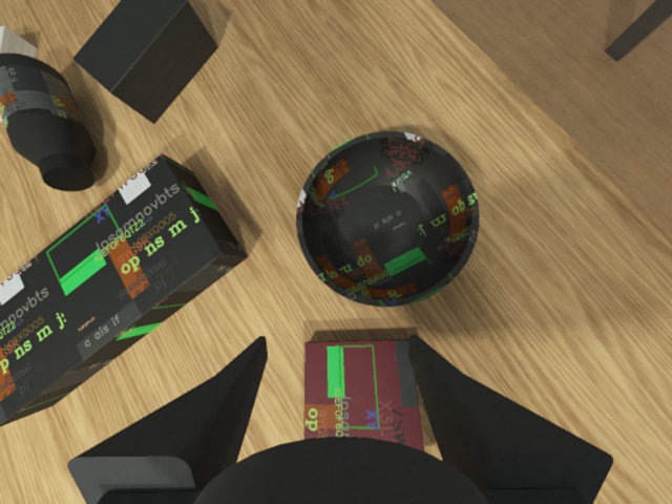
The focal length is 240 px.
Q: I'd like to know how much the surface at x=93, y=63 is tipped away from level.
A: Around 0 degrees
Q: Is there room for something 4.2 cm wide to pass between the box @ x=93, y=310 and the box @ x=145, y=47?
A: Yes
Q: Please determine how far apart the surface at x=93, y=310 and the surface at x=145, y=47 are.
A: Around 20.2 cm
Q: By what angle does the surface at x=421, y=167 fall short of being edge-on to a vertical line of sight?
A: Around 29 degrees
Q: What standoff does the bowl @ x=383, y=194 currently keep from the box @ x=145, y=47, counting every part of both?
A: Around 17.0 cm
